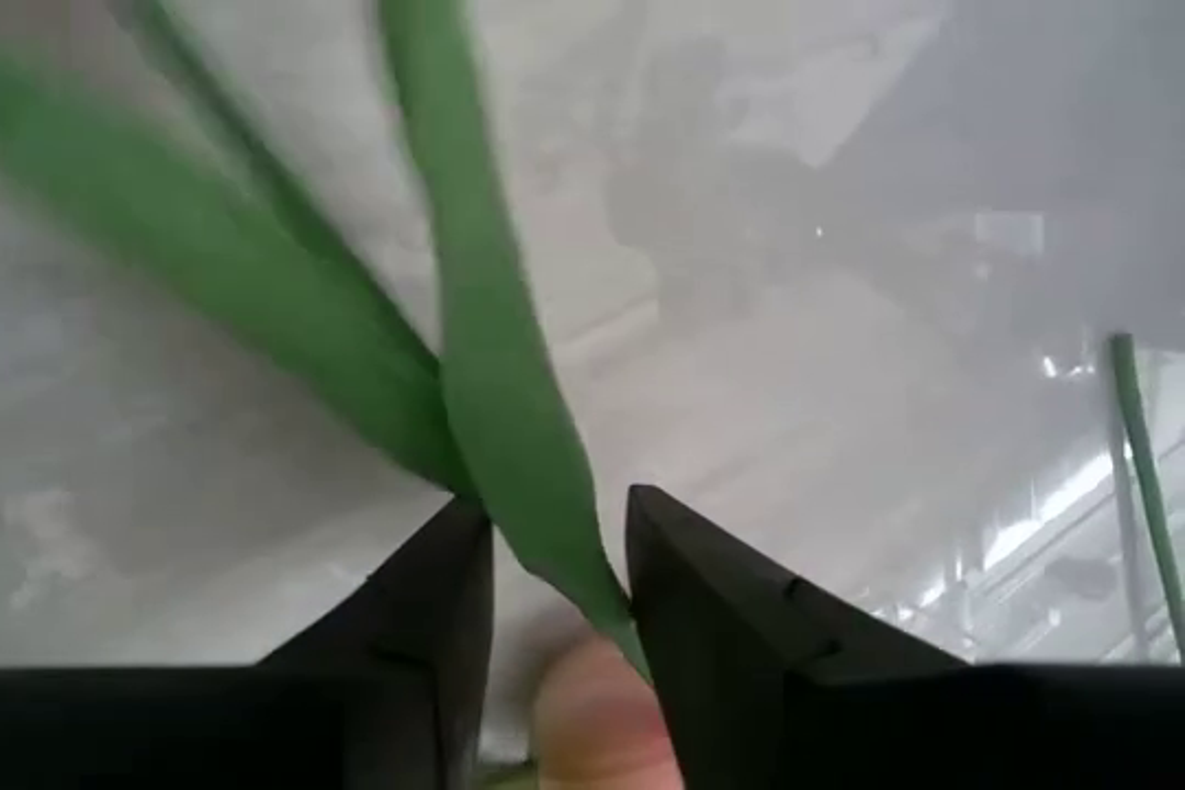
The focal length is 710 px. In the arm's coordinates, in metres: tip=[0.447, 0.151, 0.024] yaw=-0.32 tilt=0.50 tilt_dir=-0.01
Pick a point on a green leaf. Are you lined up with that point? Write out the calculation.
Green leaf: pixel (479, 429)
Where the gripper would land: (501, 483)
Error right in the image ≈ -0.007 m
Error up in the image ≈ 0.011 m
Image right, in the arm's axes = (cos(yaw), sin(yaw)) = (cos(-0.32), sin(-0.32)) = (0.949, -0.315)
Image up, in the arm's axes = (-sin(yaw), cos(yaw)) = (0.315, 0.949)
Move = error right × image right + error up × image up = -0.007 × (0.949, -0.315) + 0.011 × (0.315, 0.949) = (-0.003, 0.013) m
Goal = tip + move = (0.447, 0.151) + (-0.003, 0.013) = (0.444, 0.164) m
Length of the move = √((-0.003)² + 0.013²) = 0.013 m
Lined up (within 0.02 m)? 0.013 < 0.02, so yes
